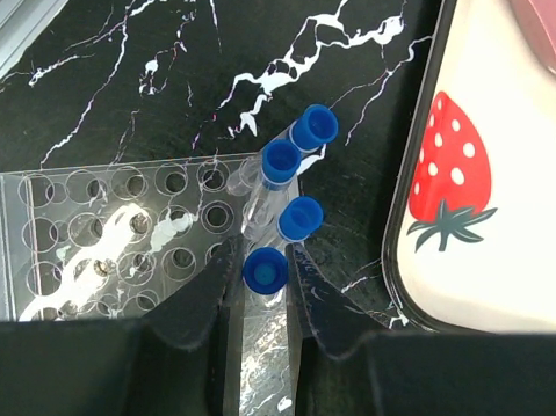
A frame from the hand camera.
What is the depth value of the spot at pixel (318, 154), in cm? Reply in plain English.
The estimated depth of the spot at pixel (318, 154) from the camera is 24.3 cm.
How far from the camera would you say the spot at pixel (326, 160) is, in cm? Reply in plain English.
Seen from the camera, the spot at pixel (326, 160) lies at a depth of 24.4 cm.
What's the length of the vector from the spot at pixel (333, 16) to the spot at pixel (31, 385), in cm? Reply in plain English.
The spot at pixel (333, 16) and the spot at pixel (31, 385) sit about 24.8 cm from each other.
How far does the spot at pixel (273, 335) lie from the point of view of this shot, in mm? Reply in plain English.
Measured from the camera, the spot at pixel (273, 335) is 240 mm away.
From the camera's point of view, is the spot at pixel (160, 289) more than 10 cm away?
yes
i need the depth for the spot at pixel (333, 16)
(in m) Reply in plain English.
From the viewpoint of this photo, the spot at pixel (333, 16) is 0.245 m away.
